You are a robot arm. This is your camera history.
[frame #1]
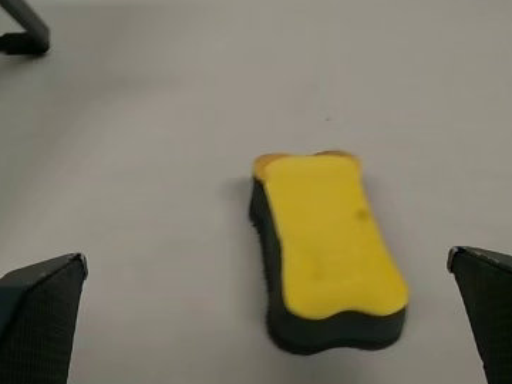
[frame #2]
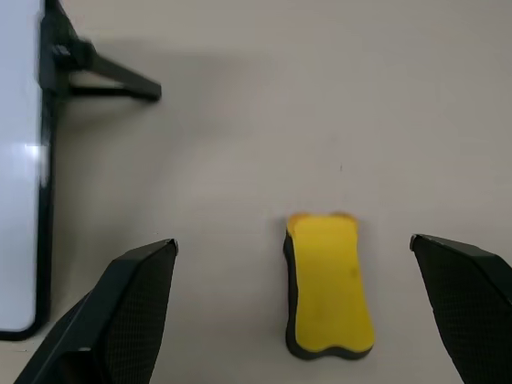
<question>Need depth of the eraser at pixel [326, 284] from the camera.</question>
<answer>around 17.9 centimeters</answer>
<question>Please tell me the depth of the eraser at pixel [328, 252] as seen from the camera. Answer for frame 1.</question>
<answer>around 15.9 centimeters</answer>
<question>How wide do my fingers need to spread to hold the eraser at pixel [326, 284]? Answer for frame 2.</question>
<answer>around 3.7 centimeters</answer>
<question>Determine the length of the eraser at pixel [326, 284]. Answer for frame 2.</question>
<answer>around 7.1 centimeters</answer>
